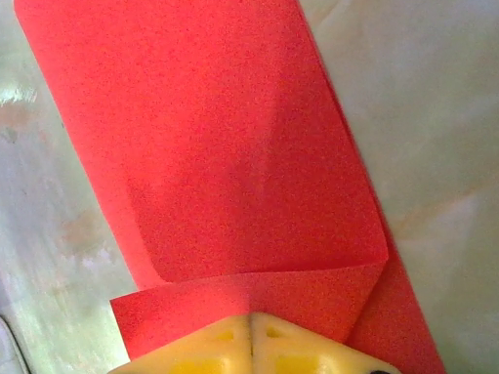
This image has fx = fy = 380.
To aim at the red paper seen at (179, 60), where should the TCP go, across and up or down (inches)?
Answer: 0.6 to the left, then 2.4 up
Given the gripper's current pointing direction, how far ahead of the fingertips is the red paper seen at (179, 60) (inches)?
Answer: 0.7
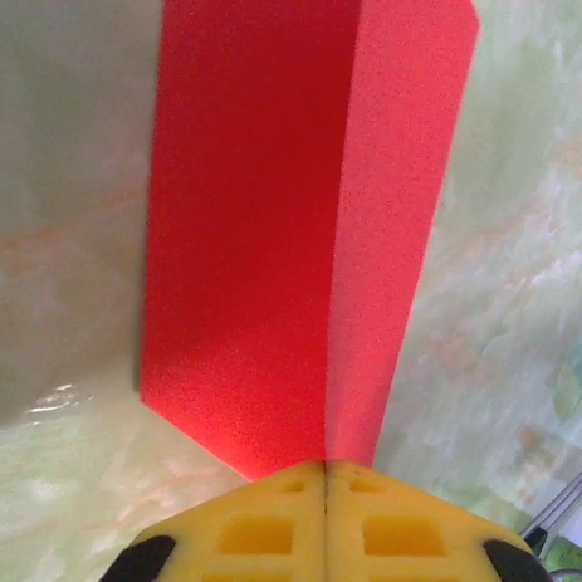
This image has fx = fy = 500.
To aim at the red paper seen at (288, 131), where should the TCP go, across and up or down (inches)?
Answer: 0.3 to the left, then 2.3 up
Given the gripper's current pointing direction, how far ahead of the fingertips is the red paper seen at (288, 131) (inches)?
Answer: 0.6
